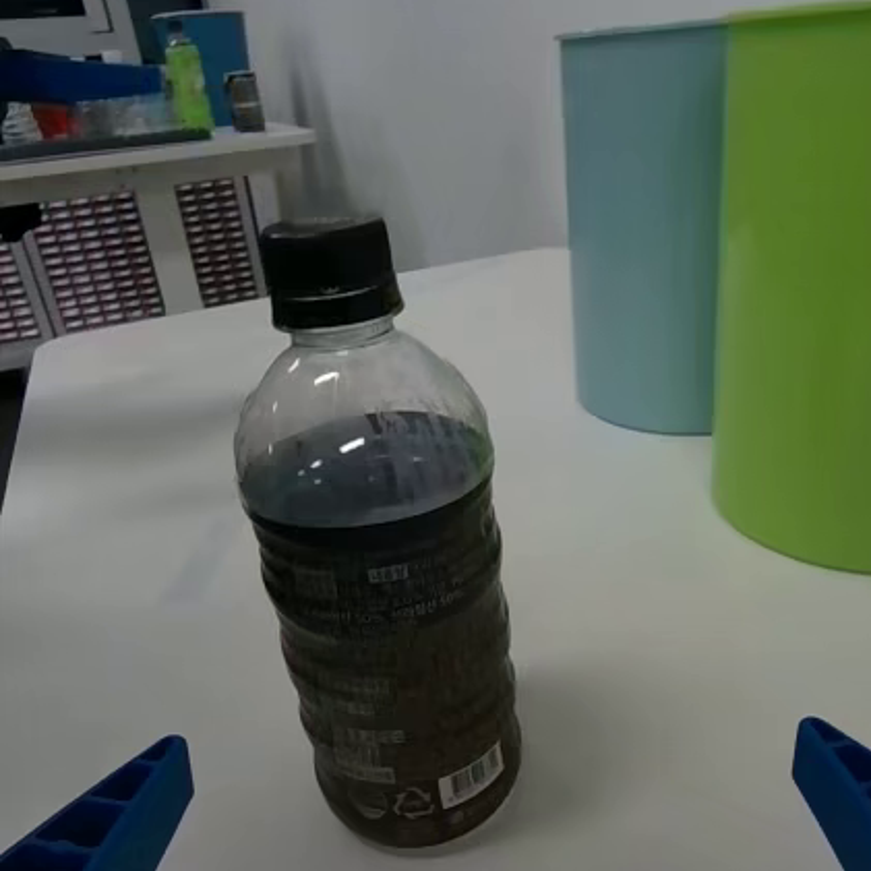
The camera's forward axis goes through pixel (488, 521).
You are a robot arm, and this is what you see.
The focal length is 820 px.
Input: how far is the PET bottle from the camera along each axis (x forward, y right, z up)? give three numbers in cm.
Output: 20.7, -2.5, -2.4
